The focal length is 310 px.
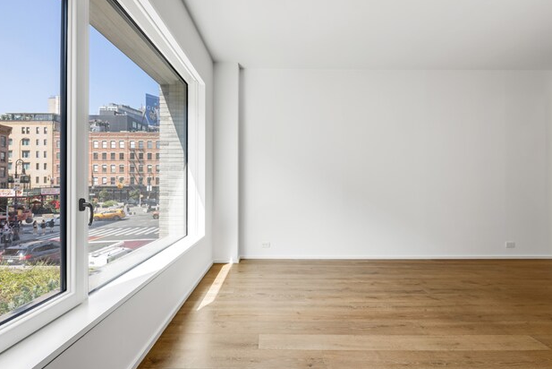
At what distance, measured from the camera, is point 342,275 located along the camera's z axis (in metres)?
4.03

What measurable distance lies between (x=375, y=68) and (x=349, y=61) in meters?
0.54

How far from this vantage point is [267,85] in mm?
4844

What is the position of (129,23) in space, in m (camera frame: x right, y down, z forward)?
(-1.12, -1.22, 2.36)

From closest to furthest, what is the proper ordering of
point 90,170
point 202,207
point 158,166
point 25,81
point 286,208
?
1. point 25,81
2. point 90,170
3. point 158,166
4. point 202,207
5. point 286,208

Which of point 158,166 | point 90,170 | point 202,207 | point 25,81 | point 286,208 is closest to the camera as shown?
point 25,81

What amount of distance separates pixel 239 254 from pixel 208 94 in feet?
7.86

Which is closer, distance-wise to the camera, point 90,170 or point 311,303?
point 90,170

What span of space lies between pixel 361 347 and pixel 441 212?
3333 millimetres

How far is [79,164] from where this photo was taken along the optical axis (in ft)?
5.54

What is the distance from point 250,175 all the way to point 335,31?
231 centimetres

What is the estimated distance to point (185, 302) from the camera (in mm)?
3090

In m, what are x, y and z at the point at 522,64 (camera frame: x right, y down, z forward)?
(3.73, -1.81, 4.70)

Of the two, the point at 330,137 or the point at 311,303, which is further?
the point at 330,137

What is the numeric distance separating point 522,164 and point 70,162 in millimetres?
5933

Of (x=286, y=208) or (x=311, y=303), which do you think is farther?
(x=286, y=208)

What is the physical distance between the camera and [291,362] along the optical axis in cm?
209

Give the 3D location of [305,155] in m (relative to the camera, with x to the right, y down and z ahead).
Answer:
(0.46, -0.45, 4.83)

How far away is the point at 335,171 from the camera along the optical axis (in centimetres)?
484

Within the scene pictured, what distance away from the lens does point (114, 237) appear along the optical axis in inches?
87.2

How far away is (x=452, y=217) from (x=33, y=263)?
5.18 m

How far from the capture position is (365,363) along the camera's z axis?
2.09 metres

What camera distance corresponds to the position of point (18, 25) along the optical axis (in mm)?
1354
